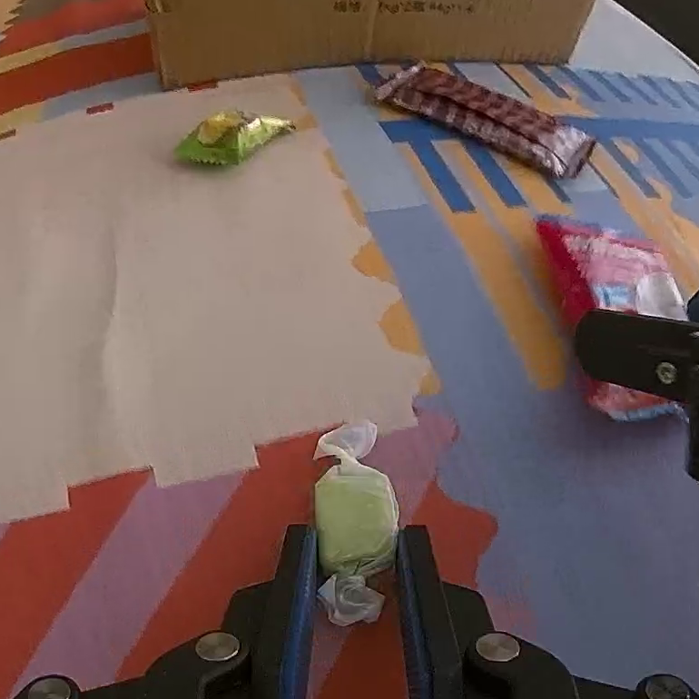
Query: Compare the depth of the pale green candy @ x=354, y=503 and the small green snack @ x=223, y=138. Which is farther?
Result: the small green snack
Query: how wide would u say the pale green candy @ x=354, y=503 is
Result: about 1.9cm
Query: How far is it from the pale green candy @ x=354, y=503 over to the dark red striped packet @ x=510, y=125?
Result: about 18.0cm
